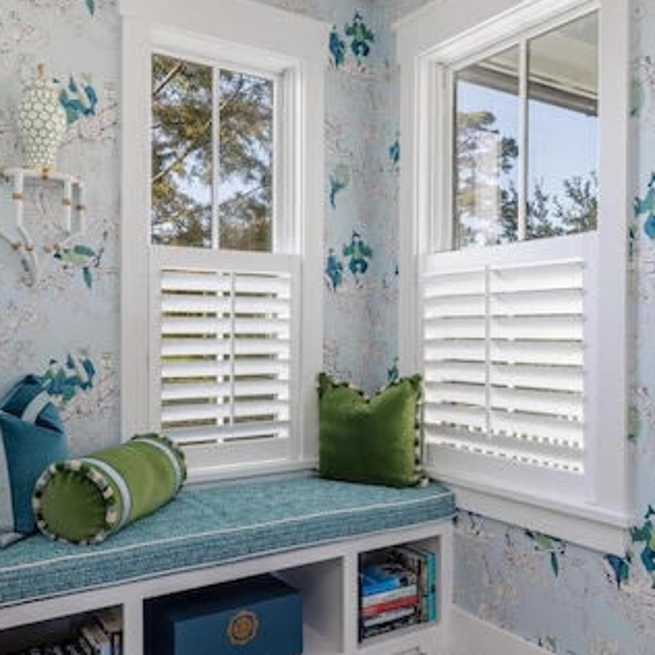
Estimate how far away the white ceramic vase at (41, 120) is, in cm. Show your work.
Edge pixels: (41, 64), (41, 176)
Actual span ~ 34.3 cm
Span in pixels = 176 - 64 = 112 px
Focal length ~ 710 px
Distance from the camera = focal length * actual span / span in pixels = 710 * 34.3 / 112 = 217.4 cm
